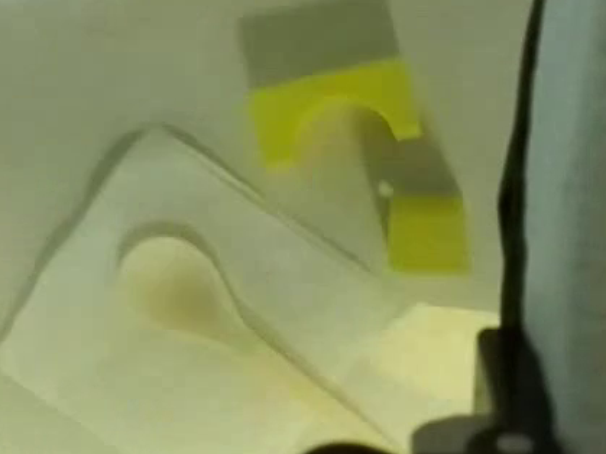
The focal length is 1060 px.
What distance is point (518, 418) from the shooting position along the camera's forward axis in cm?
13.4

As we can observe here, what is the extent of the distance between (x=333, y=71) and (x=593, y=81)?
0.979 ft

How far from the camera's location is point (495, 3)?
1.392 ft

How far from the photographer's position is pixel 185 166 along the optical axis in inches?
17.12

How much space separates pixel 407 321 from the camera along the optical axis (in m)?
0.437

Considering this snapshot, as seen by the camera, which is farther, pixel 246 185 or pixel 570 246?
pixel 246 185

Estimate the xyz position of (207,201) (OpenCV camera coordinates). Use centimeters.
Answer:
(-3.8, -1.0, 43.5)

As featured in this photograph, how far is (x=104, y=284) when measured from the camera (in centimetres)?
44.1

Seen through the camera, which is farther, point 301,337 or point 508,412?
point 301,337

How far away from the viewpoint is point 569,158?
0.450 feet

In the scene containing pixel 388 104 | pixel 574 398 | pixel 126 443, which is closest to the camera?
pixel 574 398

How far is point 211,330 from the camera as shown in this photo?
0.440 m

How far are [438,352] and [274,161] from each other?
4.16 inches

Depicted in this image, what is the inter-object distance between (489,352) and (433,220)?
25.2 centimetres

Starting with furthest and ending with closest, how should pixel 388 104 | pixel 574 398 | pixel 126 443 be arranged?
pixel 126 443 → pixel 388 104 → pixel 574 398

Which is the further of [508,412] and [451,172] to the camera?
[451,172]

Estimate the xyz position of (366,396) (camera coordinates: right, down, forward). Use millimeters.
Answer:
(27, 71, 440)

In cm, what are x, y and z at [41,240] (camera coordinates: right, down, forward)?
(-10.7, 0.6, 44.2)

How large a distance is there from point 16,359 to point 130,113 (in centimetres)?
11.3

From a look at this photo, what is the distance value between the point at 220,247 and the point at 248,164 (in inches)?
1.42

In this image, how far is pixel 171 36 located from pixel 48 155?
0.227 feet

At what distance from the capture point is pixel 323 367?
1.442 feet

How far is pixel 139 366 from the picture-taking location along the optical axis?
44.4cm
